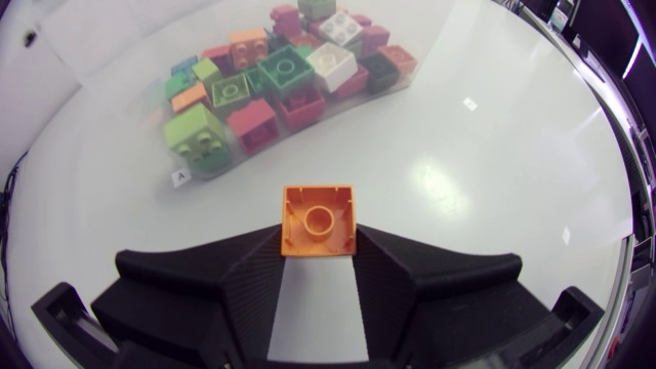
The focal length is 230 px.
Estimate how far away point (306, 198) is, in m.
0.111
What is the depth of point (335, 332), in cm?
11.9
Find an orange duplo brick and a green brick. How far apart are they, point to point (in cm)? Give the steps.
Orange duplo brick: pixel (324, 209), depth ≈ 9.9 cm
Green brick: pixel (285, 70), depth ≈ 12.0 cm
Gap in the image plane ≈ 7.5 cm
Depth gap = 12.0 - 9.9 = 2.1 cm
Total distance = √(gap in the image plane² + depth gap²) = √(7.5² + 2.1²) = 7.8 cm
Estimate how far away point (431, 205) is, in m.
0.158
